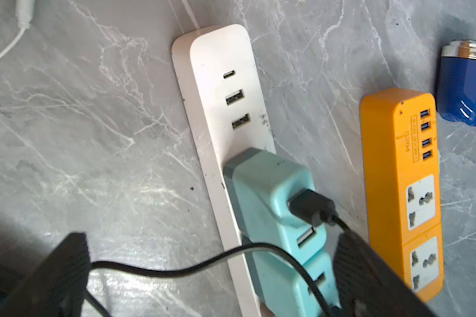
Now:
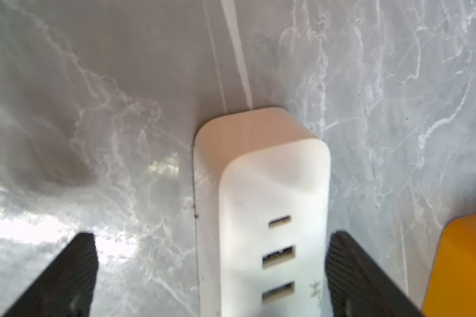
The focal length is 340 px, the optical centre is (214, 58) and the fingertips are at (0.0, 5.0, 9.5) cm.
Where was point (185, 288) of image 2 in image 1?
[187, 158]
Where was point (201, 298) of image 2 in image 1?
[197, 157]
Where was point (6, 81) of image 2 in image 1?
[60, 37]
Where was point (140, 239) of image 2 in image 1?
[152, 126]
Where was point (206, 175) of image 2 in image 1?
[180, 58]
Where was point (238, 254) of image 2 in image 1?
[210, 97]
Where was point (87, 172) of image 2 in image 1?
[112, 85]
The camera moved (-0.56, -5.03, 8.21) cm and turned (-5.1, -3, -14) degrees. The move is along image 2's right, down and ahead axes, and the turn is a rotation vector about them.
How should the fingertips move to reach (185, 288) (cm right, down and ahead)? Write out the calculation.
Match in image 1: (187, 158)
Lens distortion: small
Without the rotation = (187, 158) rotated by (5.1, 3, 14) degrees = (186, 119)
Parallax in y = 119 - 288 = -169 px
Pixels from centre = 119 - 58 = 61 px
Depth = (focal length * move down - pixels from centre * move ahead) / parallax = (340 * (-5.03) - 61 * 8.21) / (-169) = (-1710.2 - 500.81) / (-169) = -2211.01 / (-169) = 13.1 cm
Right of the camera ~ -1.1 cm
Down from the camera ~ 8.3 cm
Offset = (right, down, depth) - fingertips = (-1.1, 8.3, 13.1) - (0.0, 5.0, 9.5) = (-1.1, 3.3, 3.6) cm
If I closed now, would that point be between the fingertips? no
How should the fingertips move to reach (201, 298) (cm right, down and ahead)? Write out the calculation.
Match in image 1: (197, 157)
Lens distortion: small
Without the rotation = (197, 157) rotated by (5.1, 3, 14) degrees = (196, 120)
Parallax in y = 120 - 298 = -178 px
Pixels from centre = 120 - 58 = 62 px
Depth = (focal length * move down - pixels from centre * move ahead) / parallax = (340 * (-5.03) - 62 * 8.21) / (-178) = (-1710.2 - 509.02) / (-178) = -2219.22 / (-178) = 12.5 cm
Right of the camera ~ -0.5 cm
Down from the camera ~ 8.3 cm
Offset = (right, down, depth) - fingertips = (-0.5, 8.3, 12.5) - (0.0, 5.0, 9.5) = (-0.5, 3.3, 3.0) cm
If I closed now, would that point be between the fingertips? no
